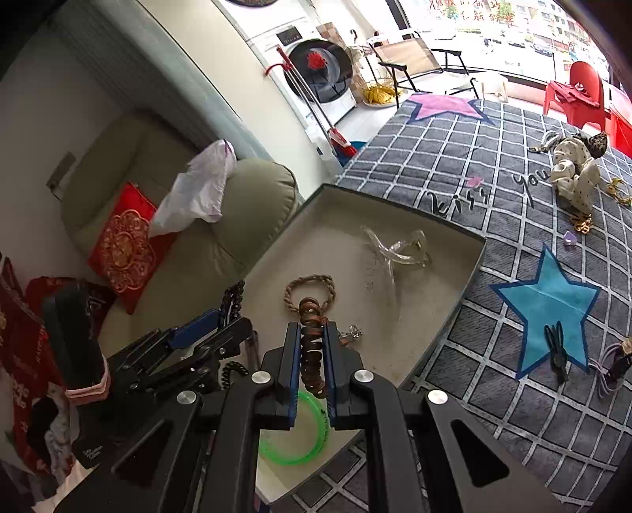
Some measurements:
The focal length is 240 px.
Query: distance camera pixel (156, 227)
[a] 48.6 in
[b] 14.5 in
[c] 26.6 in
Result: c
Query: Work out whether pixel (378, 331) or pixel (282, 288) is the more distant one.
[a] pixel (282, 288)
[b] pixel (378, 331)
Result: a
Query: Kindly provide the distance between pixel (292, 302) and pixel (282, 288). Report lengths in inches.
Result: 1.1 in
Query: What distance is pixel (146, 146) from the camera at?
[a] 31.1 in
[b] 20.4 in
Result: a
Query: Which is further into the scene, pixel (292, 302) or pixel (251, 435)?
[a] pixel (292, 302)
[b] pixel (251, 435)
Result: a
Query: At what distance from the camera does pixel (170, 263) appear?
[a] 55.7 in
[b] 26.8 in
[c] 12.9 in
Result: b
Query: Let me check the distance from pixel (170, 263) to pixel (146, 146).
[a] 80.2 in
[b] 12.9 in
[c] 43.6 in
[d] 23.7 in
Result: d
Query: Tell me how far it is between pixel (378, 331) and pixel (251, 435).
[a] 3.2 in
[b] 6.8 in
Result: b
